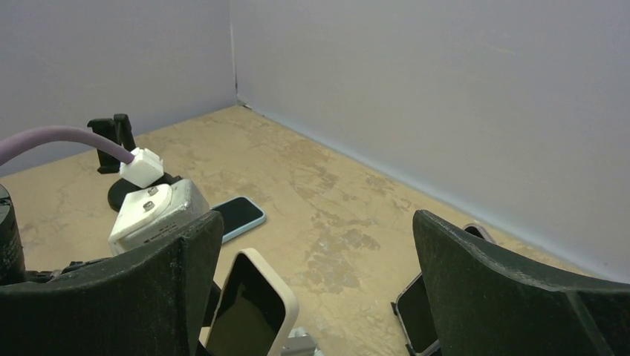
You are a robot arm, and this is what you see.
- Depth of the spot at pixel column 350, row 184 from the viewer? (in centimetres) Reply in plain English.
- Around 64.7 cm.
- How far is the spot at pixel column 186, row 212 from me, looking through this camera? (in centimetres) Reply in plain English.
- The spot at pixel column 186, row 212 sits about 17.6 cm away.
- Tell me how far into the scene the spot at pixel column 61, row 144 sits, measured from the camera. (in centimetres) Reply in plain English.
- Roughly 65.0 cm from the viewpoint.
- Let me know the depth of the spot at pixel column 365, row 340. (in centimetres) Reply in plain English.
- Around 38.5 cm.
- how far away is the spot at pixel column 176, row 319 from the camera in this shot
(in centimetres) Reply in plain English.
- Roughly 10.1 cm.
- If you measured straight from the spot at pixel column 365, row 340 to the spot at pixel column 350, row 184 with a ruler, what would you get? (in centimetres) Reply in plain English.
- I'd say 32.1 cm.
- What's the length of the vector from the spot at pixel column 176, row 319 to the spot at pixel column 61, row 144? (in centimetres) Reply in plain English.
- It comes to 74.2 cm.
